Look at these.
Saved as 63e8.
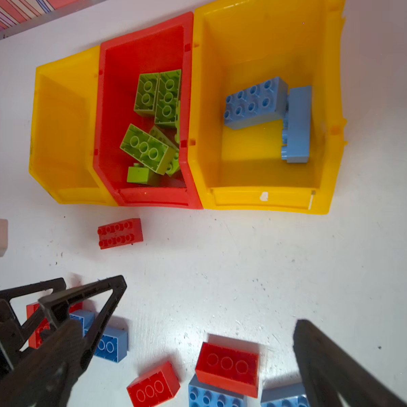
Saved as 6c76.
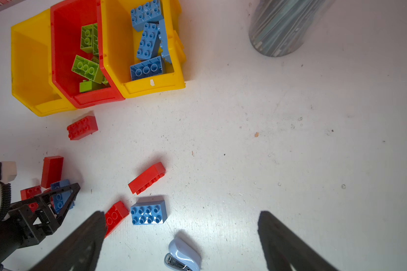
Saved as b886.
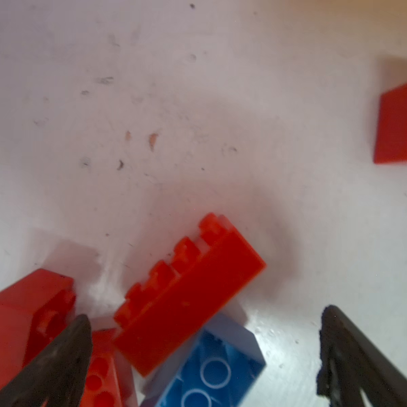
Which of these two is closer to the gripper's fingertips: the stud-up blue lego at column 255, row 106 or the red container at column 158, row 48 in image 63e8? the stud-up blue lego
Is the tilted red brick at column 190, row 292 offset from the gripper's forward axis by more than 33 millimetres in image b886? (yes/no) no
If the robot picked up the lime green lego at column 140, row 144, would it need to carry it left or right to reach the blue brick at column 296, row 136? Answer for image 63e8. right
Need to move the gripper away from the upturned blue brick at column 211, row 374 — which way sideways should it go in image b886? left
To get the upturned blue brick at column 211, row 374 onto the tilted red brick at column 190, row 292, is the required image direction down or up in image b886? up
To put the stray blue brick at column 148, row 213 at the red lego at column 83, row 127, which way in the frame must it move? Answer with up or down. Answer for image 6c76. up
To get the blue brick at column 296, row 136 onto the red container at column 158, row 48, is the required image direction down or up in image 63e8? up
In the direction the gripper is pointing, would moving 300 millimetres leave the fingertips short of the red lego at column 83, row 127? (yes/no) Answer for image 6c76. no
